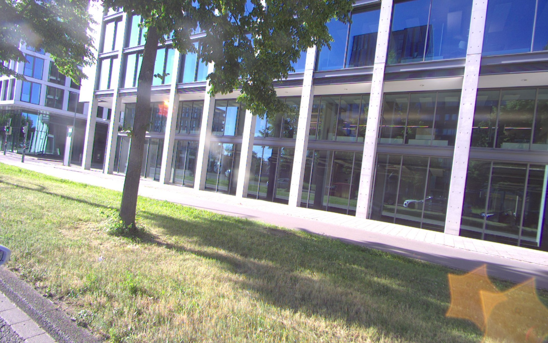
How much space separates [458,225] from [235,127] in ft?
53.7

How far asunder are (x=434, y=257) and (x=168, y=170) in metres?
18.9

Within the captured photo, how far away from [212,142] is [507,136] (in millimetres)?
22732

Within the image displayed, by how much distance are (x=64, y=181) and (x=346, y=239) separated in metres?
14.7

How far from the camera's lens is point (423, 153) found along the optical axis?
13992 mm

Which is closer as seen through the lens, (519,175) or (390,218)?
(390,218)

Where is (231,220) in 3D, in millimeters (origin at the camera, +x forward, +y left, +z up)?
(9215, 1420, -1308)

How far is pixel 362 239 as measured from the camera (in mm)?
8769

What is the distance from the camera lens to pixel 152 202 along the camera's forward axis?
1094 centimetres

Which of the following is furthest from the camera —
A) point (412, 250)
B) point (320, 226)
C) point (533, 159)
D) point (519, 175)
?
point (519, 175)

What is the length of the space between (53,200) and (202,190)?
11.7m

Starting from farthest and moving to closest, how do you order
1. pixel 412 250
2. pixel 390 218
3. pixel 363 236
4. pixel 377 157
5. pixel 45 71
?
pixel 45 71, pixel 390 218, pixel 377 157, pixel 363 236, pixel 412 250

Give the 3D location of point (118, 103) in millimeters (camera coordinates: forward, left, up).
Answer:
(25419, 14151, 6530)

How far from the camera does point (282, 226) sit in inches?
354

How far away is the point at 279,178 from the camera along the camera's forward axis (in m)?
18.4

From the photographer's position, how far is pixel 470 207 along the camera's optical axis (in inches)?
514

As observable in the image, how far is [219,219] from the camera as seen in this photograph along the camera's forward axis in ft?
29.4

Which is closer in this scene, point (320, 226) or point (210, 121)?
point (320, 226)

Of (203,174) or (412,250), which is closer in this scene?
(412,250)

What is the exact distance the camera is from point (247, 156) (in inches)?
683

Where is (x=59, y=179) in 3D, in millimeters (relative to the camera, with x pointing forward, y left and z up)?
(15490, 11853, -26)

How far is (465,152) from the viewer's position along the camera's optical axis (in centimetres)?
1158

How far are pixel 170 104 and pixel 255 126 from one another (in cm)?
786
